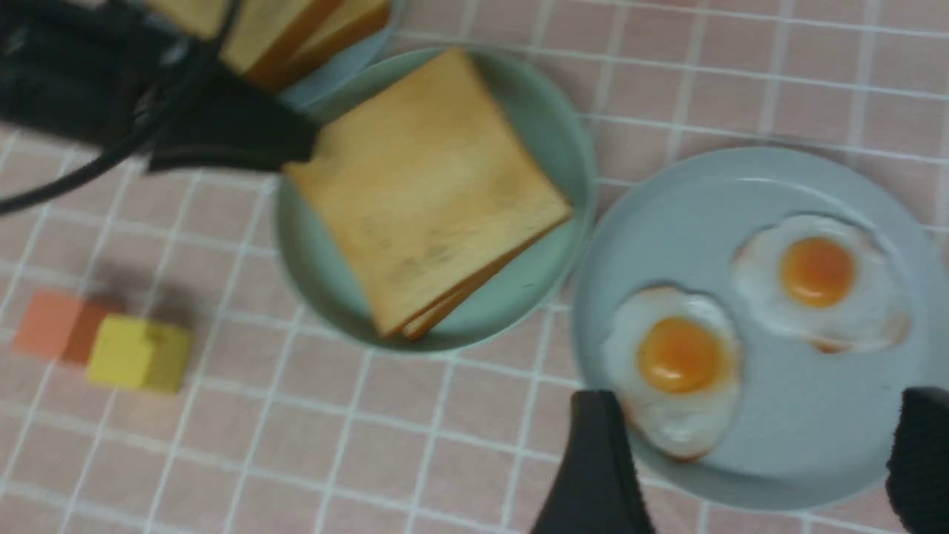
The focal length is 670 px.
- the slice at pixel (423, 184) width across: 11.1 cm
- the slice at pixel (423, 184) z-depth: 35.8 cm
